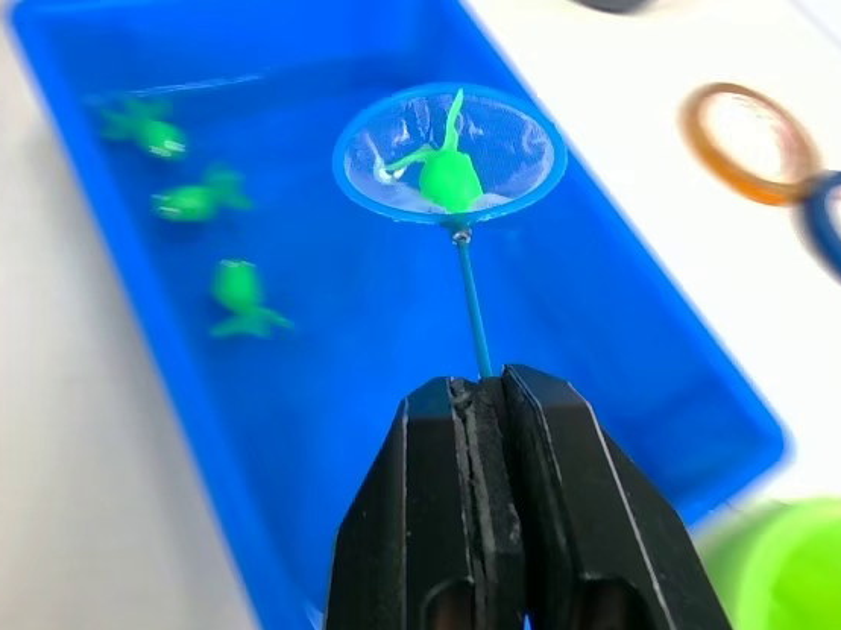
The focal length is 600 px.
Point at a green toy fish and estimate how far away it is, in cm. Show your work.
Pixel: (192, 204)
Edges: (154, 209), (240, 184)
Apparent size = √((240 - 154)² + (209 - 184)²) = 90 px
Real size ≈ 3.9 cm
Distance = focal length × real size / apparent size = 600 × 3.9 / 90 = 26.0 cm
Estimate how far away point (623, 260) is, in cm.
25.0
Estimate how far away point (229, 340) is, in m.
0.250
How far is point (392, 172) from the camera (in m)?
0.197
